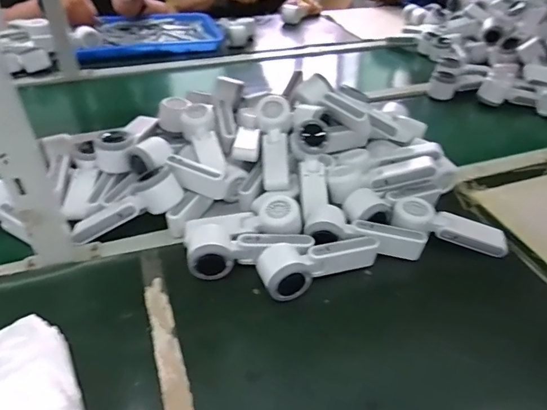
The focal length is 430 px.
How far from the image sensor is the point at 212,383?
462 mm

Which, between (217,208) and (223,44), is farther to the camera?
(223,44)

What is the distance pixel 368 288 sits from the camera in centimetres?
57.8

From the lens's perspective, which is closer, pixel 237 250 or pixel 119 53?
pixel 237 250

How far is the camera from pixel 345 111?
717 mm

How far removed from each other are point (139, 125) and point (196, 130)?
0.394 ft

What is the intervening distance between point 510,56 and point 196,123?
0.82 m

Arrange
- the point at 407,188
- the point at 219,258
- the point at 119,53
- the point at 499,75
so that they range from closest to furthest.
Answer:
the point at 219,258
the point at 407,188
the point at 499,75
the point at 119,53

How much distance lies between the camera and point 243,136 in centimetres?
74.1

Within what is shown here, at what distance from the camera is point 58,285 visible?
536 mm

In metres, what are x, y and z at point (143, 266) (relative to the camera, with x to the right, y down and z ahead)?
(-0.176, 0.083, 0.582)

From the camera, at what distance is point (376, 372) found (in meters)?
0.49

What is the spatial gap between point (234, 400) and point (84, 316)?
0.676 ft

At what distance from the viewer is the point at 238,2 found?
1.57 meters

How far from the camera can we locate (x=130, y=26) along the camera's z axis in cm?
132.1

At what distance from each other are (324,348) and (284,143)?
340 mm

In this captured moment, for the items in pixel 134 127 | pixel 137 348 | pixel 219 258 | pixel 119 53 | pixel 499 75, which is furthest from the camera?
pixel 119 53

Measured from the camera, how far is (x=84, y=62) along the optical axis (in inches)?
43.97

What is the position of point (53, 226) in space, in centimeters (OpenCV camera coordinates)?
(-28.7, 2.8, 55.8)

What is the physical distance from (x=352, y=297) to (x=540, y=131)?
27.21 inches

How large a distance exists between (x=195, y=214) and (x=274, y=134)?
0.609 ft

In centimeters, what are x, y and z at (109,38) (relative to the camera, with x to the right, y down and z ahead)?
(-47.3, -47.9, 123.1)

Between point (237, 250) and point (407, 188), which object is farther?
point (407, 188)
